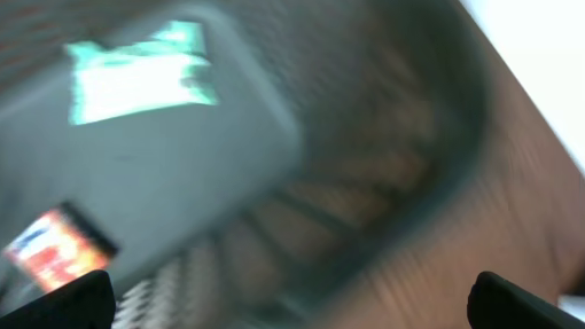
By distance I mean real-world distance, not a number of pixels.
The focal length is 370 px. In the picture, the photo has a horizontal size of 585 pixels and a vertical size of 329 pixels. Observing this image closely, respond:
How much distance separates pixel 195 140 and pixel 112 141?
0.275ft

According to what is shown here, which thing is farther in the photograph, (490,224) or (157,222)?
(490,224)

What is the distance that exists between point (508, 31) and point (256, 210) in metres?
0.398

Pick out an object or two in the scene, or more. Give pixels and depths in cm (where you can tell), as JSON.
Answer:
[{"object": "basket", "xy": [424, 183]}, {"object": "teal packet", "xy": [139, 69], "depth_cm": 37.8}]

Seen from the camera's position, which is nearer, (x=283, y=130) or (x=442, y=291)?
(x=283, y=130)

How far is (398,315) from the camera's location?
0.469 m

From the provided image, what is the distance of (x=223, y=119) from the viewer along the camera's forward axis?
1.330ft

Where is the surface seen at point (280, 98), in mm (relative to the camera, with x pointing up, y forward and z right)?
(74, 416, -14)

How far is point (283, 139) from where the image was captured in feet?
1.368

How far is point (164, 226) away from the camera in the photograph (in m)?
0.388

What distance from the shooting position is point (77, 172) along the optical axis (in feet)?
1.237

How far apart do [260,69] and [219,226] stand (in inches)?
6.96

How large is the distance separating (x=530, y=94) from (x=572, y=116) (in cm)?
5.9

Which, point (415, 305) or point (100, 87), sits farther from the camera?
point (415, 305)

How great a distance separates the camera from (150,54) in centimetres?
38.2

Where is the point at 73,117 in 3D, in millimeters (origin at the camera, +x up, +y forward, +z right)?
(48, 378, -224)

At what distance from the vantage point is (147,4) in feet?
1.206

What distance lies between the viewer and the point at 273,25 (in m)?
0.359
